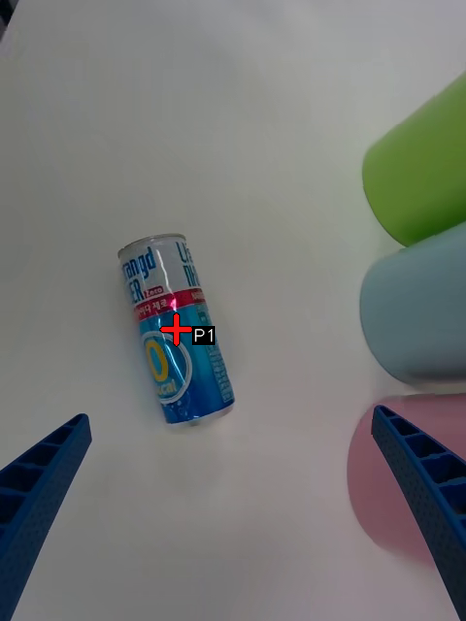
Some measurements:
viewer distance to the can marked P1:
259 mm
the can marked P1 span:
129 mm
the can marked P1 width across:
50 mm
